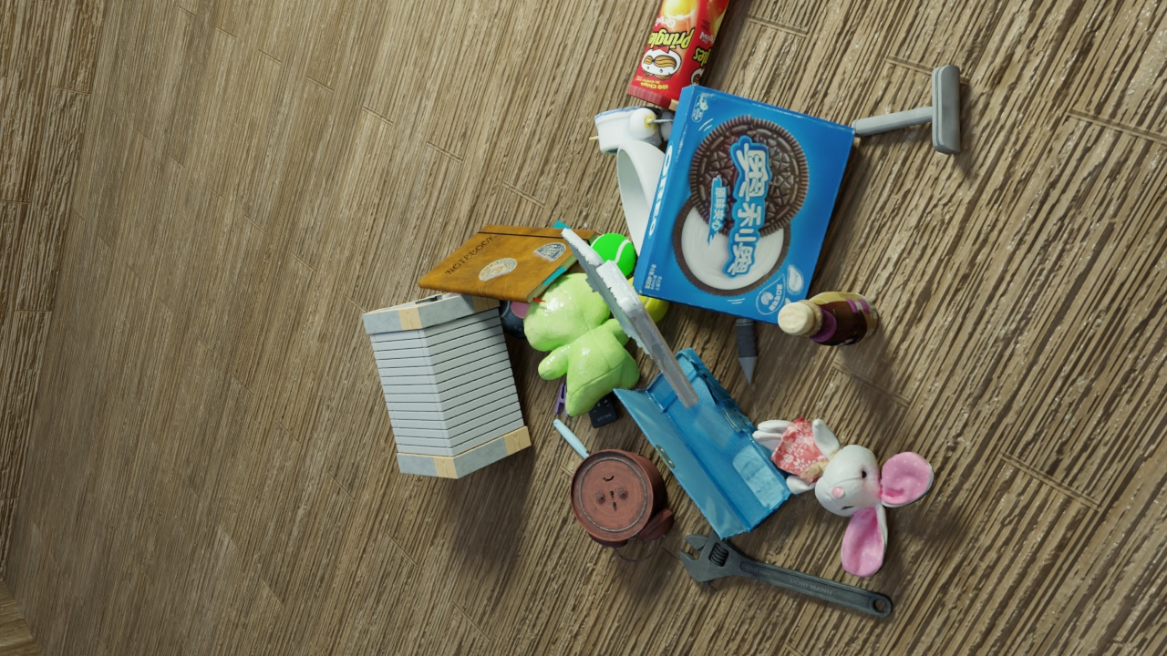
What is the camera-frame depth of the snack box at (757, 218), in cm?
94.9
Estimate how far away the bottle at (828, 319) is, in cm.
89.4
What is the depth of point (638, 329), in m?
0.96
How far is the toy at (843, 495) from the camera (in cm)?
93.3
